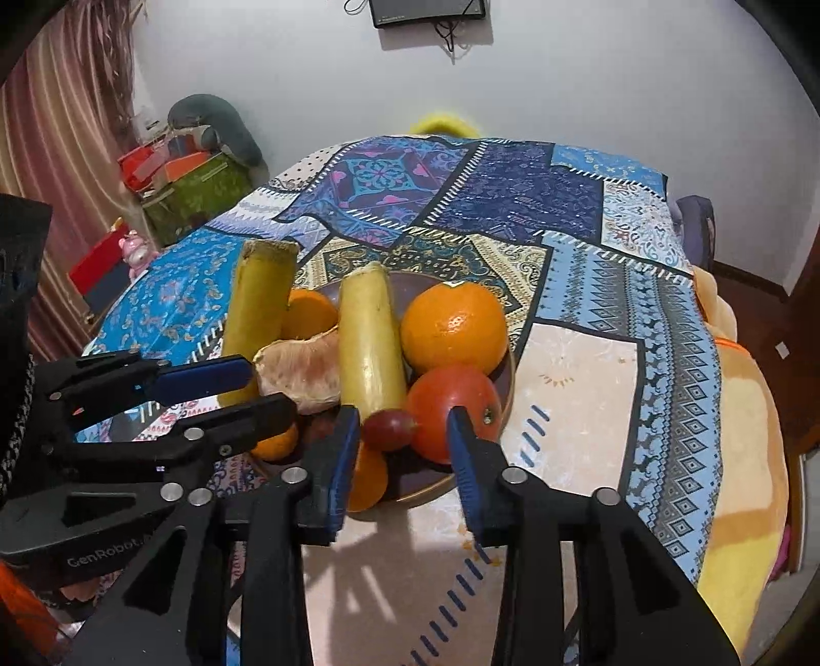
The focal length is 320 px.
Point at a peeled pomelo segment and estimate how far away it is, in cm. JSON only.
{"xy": [297, 368], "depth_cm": 17.6}
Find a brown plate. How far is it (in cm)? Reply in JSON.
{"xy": [416, 479], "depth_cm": 15.0}
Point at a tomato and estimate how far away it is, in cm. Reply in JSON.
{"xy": [445, 387], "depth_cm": 14.2}
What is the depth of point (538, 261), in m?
0.281
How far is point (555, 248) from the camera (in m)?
0.288
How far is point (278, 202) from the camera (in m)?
0.422
